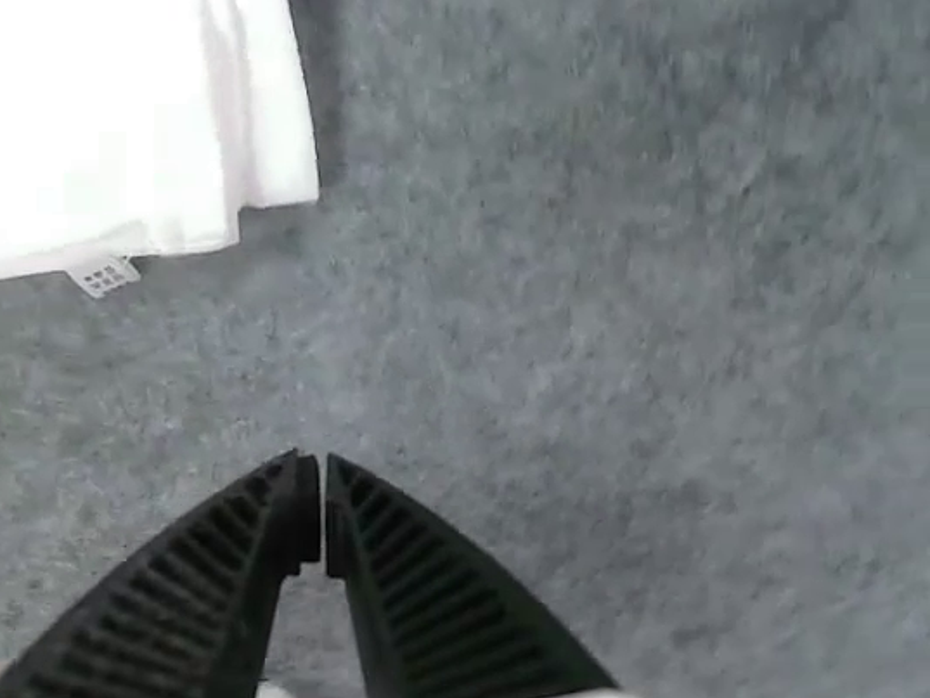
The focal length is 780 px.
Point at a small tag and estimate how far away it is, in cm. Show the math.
Location: (103, 279)
Opposite edges: (80, 285), (130, 261)
Apparent size = sqrt((130 - 80)^2 + (285 - 261)^2) = 55 px
Physical size: about 1.4 cm
Depth = focal length * physical size / apparent size = 780 * 1.4 / 55 = 19.9 cm
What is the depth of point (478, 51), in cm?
18.9
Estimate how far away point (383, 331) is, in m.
0.21
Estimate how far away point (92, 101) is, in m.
0.19
